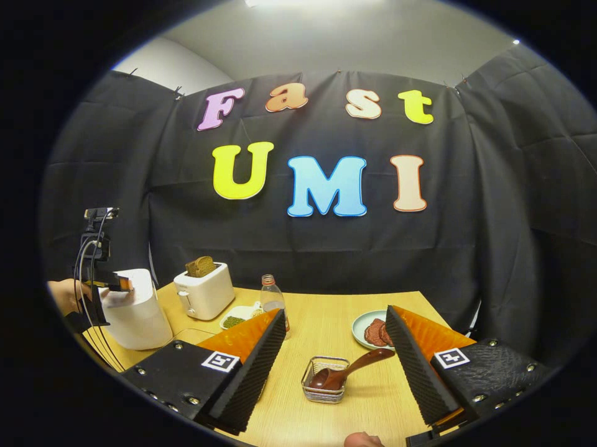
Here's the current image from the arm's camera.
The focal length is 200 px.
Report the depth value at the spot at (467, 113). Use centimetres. around 65.5 centimetres
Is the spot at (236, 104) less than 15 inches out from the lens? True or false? false
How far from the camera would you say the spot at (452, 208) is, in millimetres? around 707 millimetres
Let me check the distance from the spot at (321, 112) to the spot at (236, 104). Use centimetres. around 50.3 centimetres
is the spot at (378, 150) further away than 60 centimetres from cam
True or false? true
